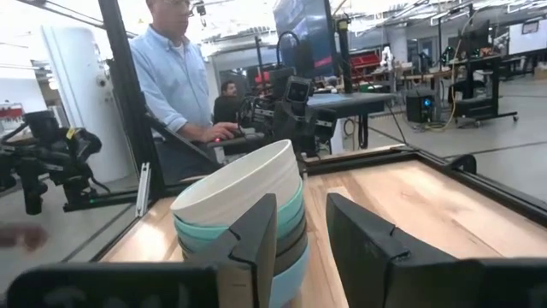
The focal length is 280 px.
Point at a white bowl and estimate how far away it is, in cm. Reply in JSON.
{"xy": [214, 202], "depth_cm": 23.7}
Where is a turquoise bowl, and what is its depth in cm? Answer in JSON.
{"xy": [203, 232], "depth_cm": 24.0}
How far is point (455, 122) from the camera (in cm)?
430.6
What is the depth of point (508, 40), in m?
4.405
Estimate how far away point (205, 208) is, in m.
0.239
